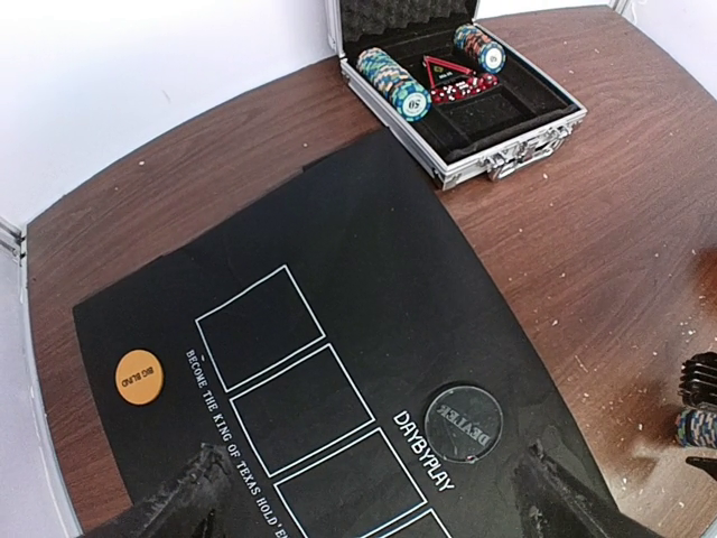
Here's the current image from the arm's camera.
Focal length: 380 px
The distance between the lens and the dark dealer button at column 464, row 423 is 26.8 cm.
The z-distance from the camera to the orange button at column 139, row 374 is 28.5 cm.
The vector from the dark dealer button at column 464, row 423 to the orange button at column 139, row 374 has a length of 27.8 cm.
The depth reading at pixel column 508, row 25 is 47.2 cm.
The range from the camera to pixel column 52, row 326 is 30.8 cm.
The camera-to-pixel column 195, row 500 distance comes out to 7.2 cm.
